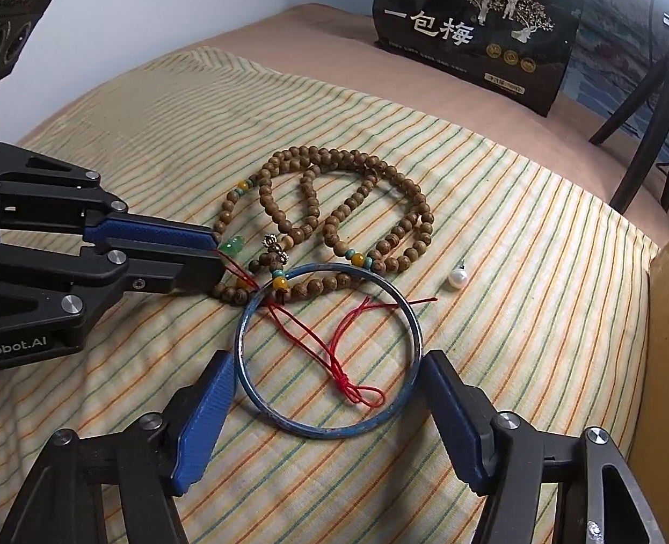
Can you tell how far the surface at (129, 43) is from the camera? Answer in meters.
0.295 meters

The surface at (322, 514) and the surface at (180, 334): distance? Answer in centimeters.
8.9 centimeters

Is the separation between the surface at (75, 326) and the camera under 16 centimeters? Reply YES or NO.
YES

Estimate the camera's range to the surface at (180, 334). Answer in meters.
0.125 meters

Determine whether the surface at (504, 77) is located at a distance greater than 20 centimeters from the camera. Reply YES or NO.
YES

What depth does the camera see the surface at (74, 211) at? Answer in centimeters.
10.5 centimeters

